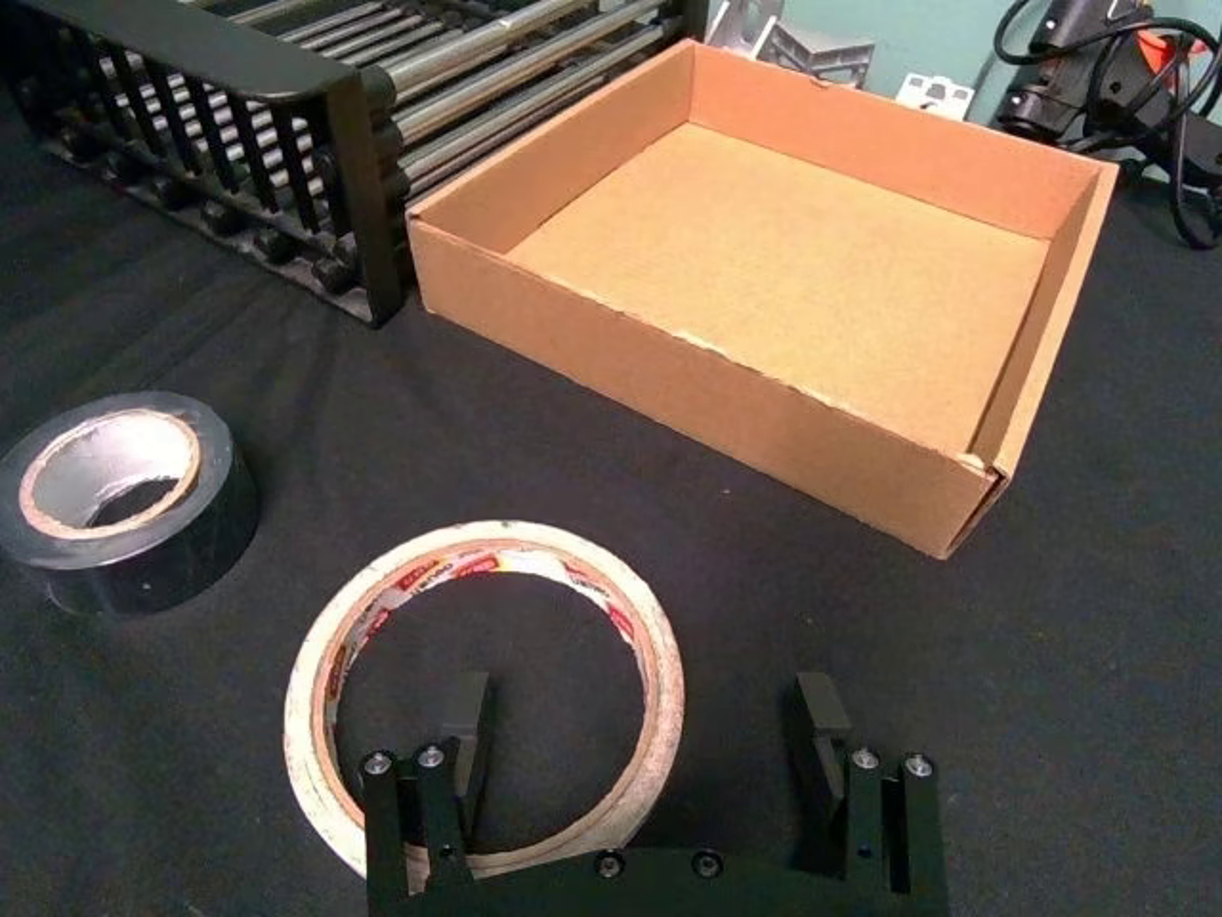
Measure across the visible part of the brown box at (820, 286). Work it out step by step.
Actual size ≈ 20.5 cm
Edges: (477, 162), (1050, 370)
Size in pixels = √((1050 - 477)² + (370 - 162)²) = 610 px
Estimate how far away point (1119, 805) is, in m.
0.18
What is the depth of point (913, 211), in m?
0.34
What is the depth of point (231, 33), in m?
0.23
